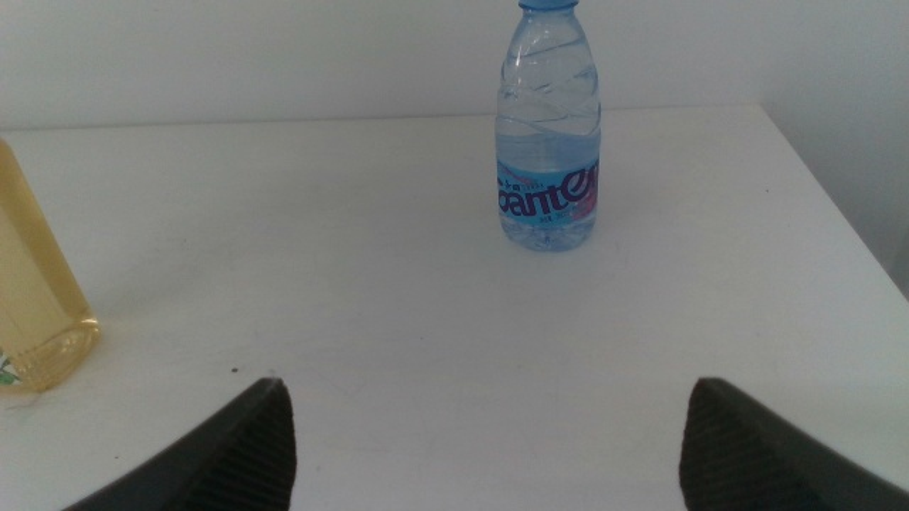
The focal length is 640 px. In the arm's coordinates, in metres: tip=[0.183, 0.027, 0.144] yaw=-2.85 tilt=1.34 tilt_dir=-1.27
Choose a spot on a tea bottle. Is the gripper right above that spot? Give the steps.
Tea bottle: at (34, 284)
Going straight down, the gripper lands: below the image
Error right in the image ≈ -0.230 m
Error up in the image ≈ 0.187 m
Image right, in the arm's axes = (cos(yaw), sin(yaw)) = (cos(-2.85), sin(-2.85)) = (-0.958, -0.287)
Image up, in the arm's axes = (-sin(yaw), cos(yaw)) = (0.287, -0.958)
Move = error right × image right + error up × image up = -0.230 × (-0.958, -0.287) + 0.187 × (0.287, -0.958) = (0.274, -0.113) m
Goal = tip + move = (0.183, 0.027) + (0.274, -0.113) = (0.457, -0.086) m
Length of the move = √(0.274² + (-0.113)²) = 0.296 m
Lined up (within 0.02 m)? 0.296 ≥ 0.02, so no
